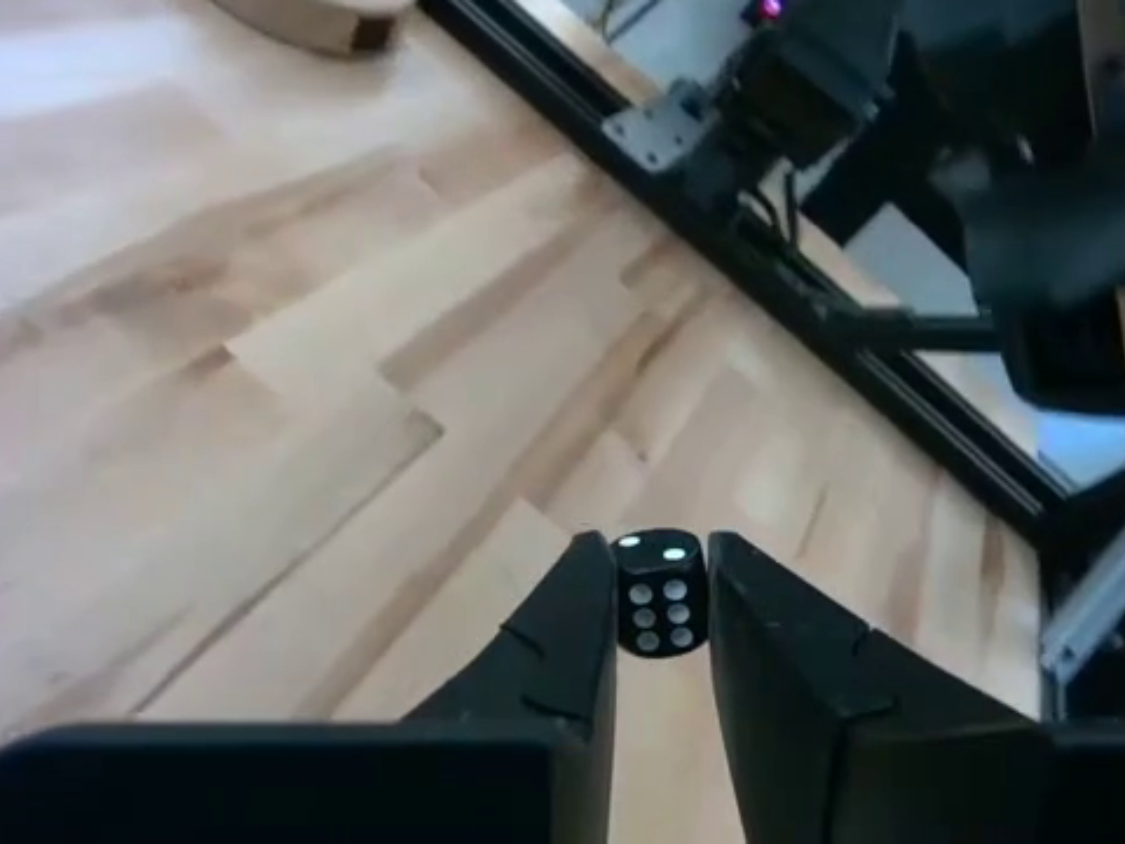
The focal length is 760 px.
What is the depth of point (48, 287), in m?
0.280
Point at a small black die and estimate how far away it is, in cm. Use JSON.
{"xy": [659, 554], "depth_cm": 10.3}
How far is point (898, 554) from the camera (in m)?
0.461
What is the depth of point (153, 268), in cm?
30.7
